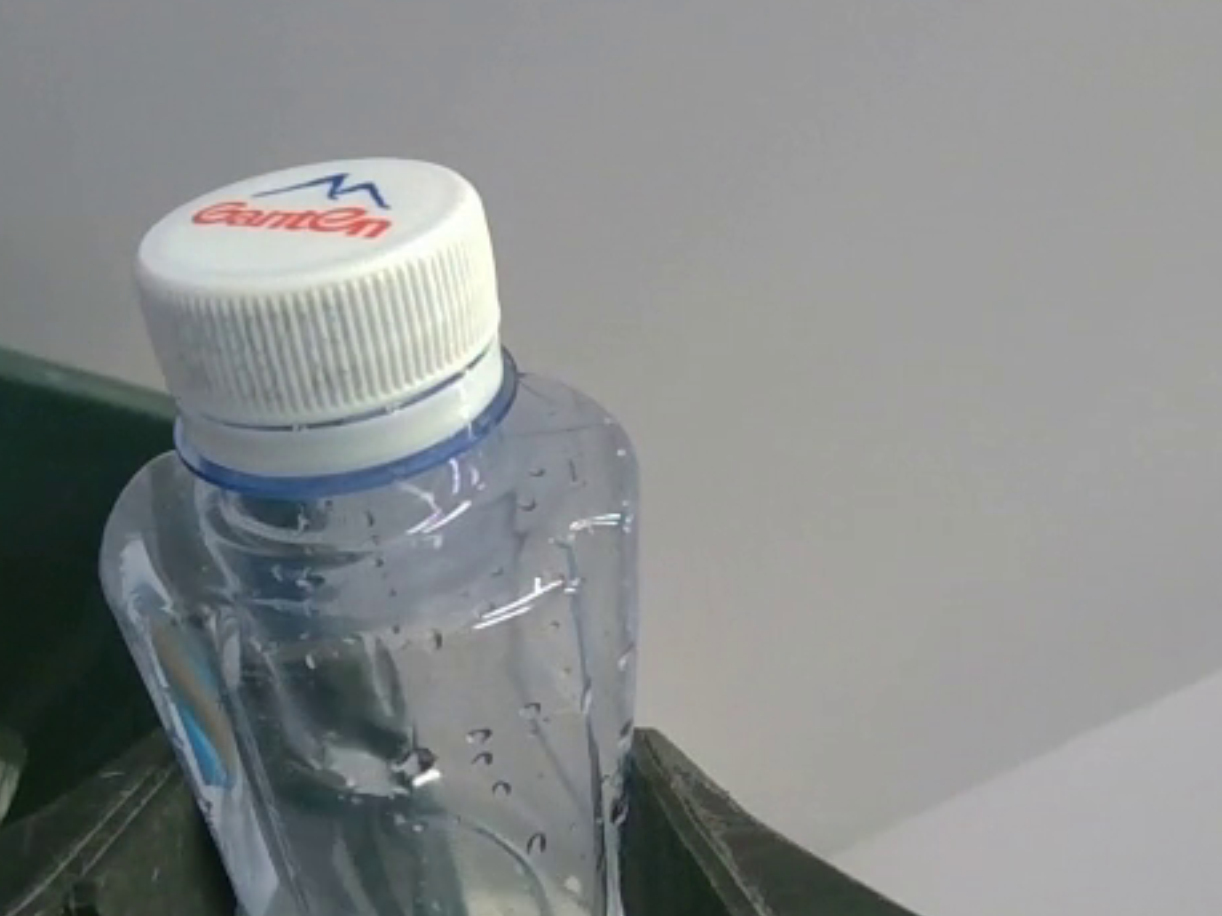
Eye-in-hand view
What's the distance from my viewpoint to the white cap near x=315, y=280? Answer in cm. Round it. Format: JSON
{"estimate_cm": 9}
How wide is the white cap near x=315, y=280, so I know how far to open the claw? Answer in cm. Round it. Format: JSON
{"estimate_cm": 3}
